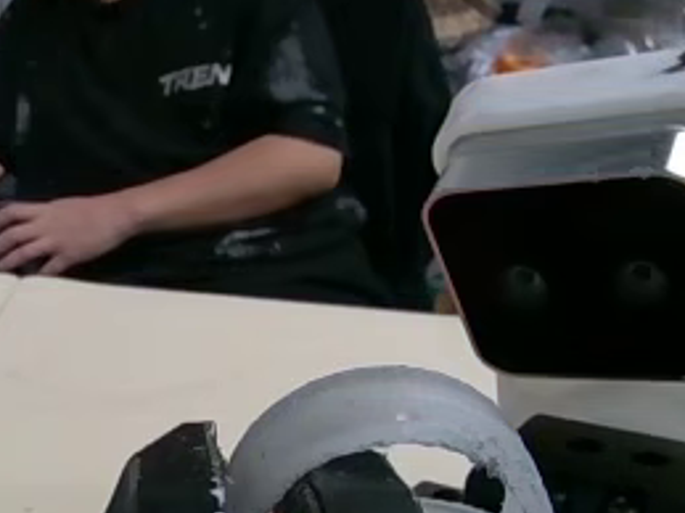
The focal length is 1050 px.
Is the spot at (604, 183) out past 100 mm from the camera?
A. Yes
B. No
A

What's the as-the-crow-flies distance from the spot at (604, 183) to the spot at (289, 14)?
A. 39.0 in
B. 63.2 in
A

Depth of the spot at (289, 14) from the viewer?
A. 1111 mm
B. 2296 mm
A

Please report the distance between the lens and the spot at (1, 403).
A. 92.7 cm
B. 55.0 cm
B

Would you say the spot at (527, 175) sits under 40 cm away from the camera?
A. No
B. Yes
B

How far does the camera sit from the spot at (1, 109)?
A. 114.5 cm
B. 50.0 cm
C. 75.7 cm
A

